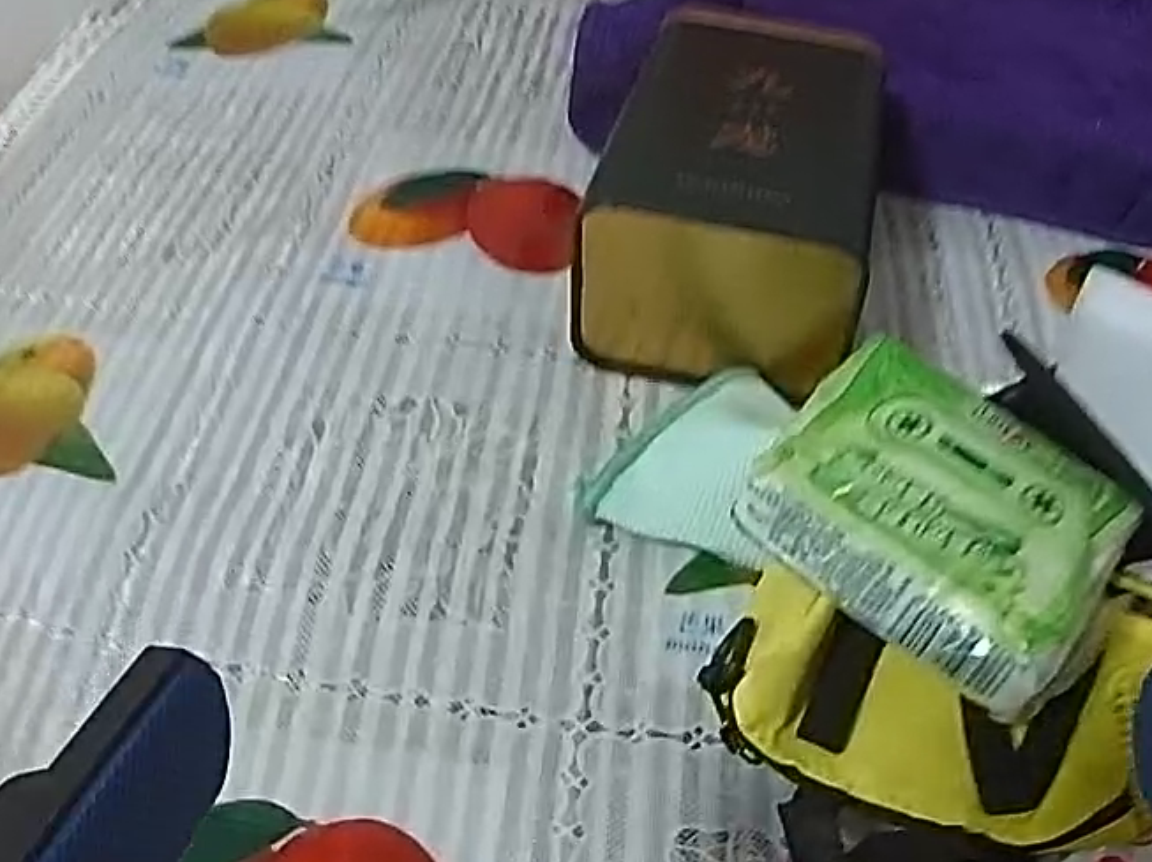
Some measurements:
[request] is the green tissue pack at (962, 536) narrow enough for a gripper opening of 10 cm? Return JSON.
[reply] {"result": true}
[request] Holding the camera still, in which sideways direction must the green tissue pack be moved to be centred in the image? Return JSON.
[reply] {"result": "left"}
